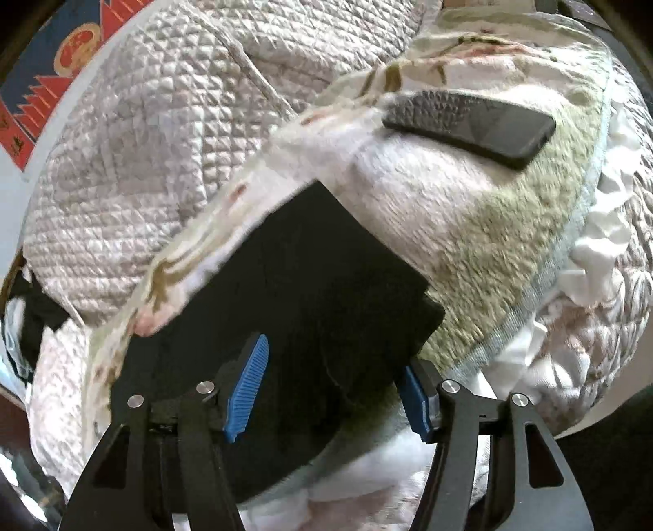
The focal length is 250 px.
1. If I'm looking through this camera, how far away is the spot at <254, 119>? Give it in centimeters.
43
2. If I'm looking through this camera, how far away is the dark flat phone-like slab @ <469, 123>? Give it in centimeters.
14
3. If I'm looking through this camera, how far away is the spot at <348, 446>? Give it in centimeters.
10
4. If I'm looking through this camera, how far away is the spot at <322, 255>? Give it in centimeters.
15
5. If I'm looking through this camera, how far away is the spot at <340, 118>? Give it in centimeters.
29
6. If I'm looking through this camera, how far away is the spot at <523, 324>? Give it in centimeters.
9
